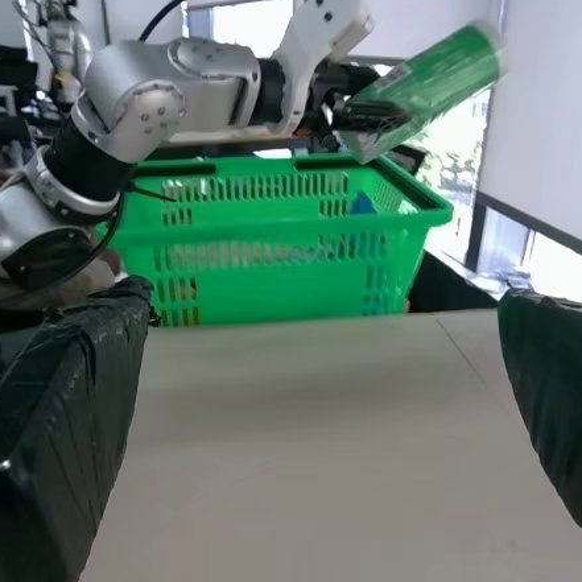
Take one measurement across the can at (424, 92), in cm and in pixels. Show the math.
Real span ~ 5.3 cm
Opposite edges: (404, 62), (439, 116)
Span in the image = sqrt((439 - 404)**2 + (116 - 62)**2) = 64 px
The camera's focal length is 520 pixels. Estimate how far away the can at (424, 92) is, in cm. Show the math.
Depth = focal length * real span / span in the image = 520 * 5.3 / 64 = 43.1 cm
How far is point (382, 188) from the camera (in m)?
0.796
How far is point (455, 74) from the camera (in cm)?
41.5
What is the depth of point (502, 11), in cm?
107.5
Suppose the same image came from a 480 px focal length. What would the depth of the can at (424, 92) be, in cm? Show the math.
Depth = focal length * real span / span in the image = 480 * 5.3 / 64 = 39.8 cm
